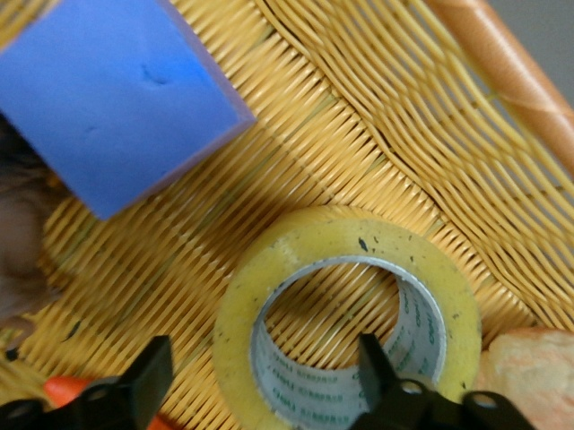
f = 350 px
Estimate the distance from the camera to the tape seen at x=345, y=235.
5.2 inches.
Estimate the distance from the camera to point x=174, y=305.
7.2 inches.
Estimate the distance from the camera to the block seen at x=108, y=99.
4.3 inches.
